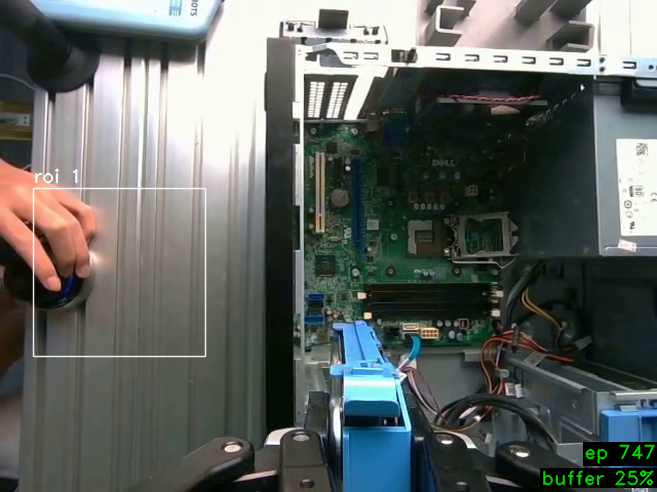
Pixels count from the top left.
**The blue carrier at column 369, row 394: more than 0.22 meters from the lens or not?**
no

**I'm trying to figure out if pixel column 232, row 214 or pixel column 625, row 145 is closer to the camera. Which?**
pixel column 625, row 145

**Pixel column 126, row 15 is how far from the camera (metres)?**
0.416 meters

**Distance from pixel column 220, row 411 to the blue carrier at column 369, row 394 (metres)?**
0.364 meters

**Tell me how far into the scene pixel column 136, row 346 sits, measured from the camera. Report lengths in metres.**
0.436 meters

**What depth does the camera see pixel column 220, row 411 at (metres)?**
0.439 meters

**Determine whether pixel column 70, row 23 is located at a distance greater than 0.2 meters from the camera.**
yes

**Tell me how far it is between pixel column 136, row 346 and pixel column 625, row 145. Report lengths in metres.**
0.496 meters

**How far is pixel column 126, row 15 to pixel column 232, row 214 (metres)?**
0.231 meters

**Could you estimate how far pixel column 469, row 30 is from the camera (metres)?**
0.474 meters

